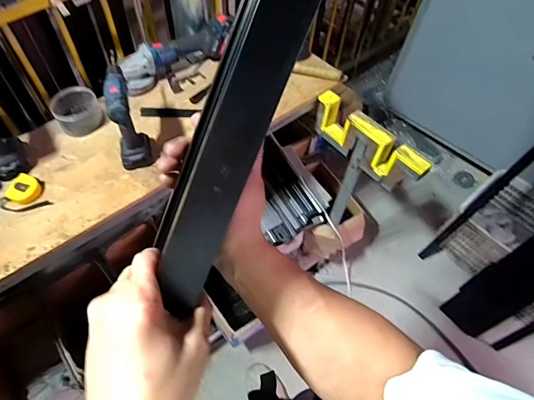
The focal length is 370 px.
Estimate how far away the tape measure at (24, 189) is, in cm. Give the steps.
Edges: (4, 191), (44, 190)
Physical size ~ 9.2 cm
Size in pixels = sqrt((44 - 4)**2 + (191 - 190)**2) = 40 px
Distance = focal length * physical size / size in pixels = 370 * 9.2 / 40 = 85.1 cm
